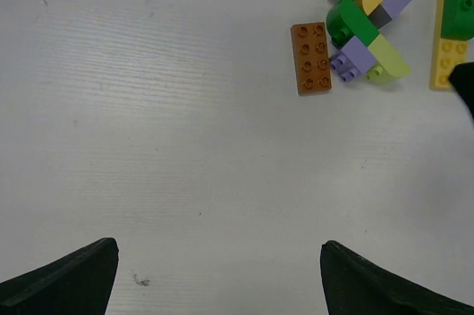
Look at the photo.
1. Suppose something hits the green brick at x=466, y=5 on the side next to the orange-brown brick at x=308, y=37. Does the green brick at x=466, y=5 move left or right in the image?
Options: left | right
right
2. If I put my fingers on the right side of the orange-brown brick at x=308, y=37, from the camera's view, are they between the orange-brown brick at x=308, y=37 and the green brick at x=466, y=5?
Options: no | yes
yes
